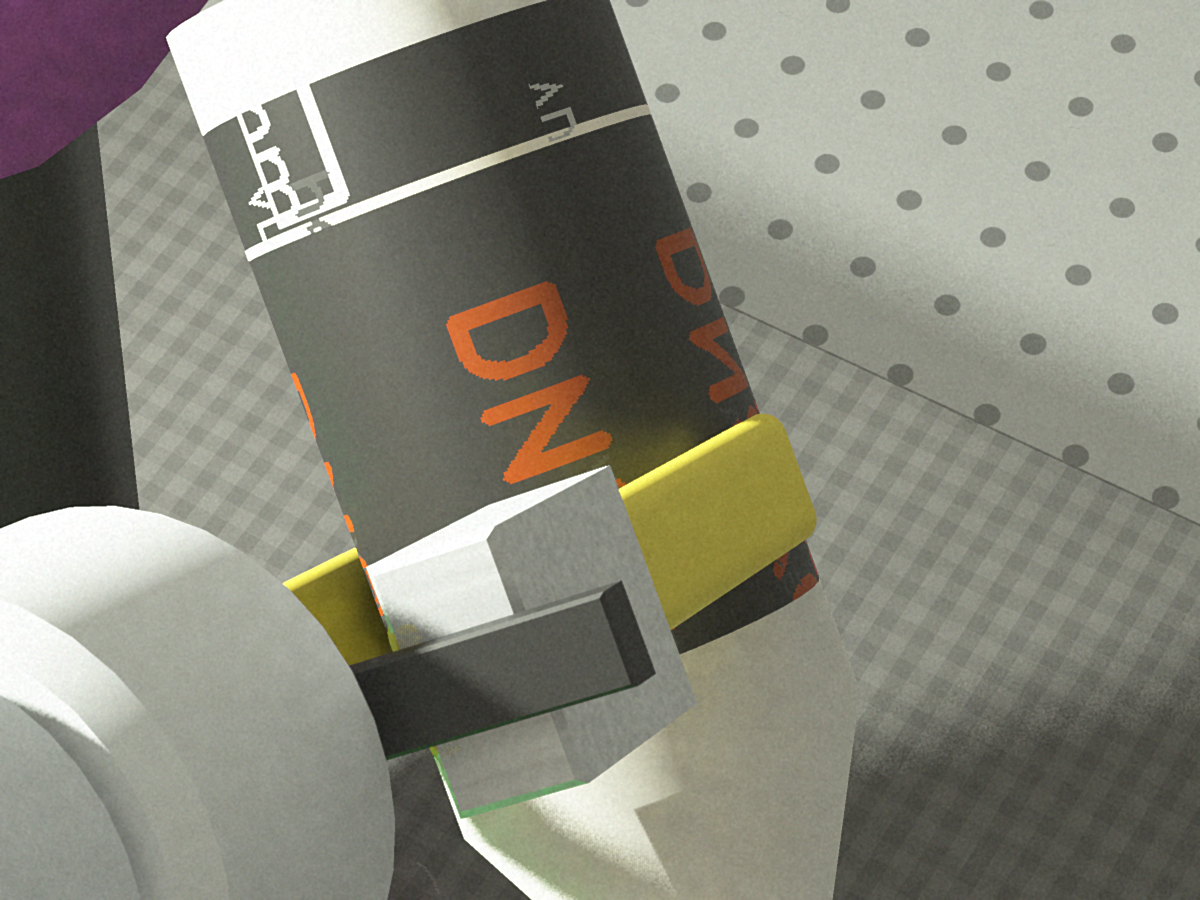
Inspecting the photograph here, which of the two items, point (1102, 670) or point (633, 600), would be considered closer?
point (633, 600)

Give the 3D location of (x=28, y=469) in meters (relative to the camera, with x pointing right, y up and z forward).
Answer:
(-0.106, -0.004, 0.603)

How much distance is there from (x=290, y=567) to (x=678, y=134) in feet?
3.12

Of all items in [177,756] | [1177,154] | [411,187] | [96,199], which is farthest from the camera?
[1177,154]

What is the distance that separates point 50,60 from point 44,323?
0.08m

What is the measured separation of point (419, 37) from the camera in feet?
1.45

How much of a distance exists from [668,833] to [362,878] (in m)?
0.11

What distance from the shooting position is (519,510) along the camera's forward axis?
36.1 cm

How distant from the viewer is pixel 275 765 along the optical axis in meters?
0.33

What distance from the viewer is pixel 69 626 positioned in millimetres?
322

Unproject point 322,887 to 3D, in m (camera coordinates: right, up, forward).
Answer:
(-0.029, -0.045, 0.337)

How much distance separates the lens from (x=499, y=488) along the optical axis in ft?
1.46

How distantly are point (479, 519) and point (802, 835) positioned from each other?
0.11m

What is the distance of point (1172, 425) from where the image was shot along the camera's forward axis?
67.44 inches

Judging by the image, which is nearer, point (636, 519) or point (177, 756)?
point (177, 756)

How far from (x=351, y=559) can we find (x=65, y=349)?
5.06 inches

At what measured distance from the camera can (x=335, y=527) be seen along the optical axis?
93.0 cm

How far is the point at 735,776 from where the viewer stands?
0.45 metres

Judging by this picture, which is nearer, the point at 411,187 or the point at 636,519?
the point at 636,519

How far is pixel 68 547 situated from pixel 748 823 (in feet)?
0.47

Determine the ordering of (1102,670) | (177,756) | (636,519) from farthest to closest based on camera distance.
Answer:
(1102,670) > (636,519) > (177,756)

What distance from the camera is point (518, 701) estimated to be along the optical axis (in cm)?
34.7

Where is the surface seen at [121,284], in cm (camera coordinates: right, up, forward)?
(-14.5, 5.0, 98.1)
